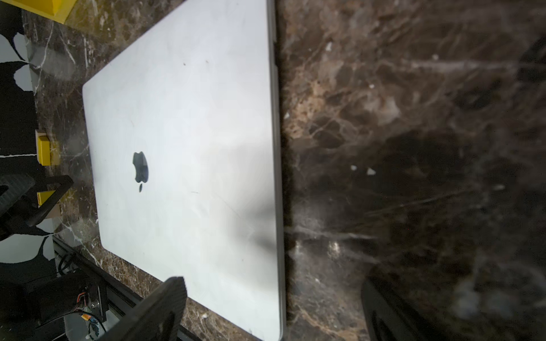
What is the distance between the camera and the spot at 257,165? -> 115 mm
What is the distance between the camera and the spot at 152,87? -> 168 mm
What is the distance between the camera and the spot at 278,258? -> 117 mm
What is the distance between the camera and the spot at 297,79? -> 104 mm
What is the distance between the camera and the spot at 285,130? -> 112 mm
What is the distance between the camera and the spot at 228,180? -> 129 mm
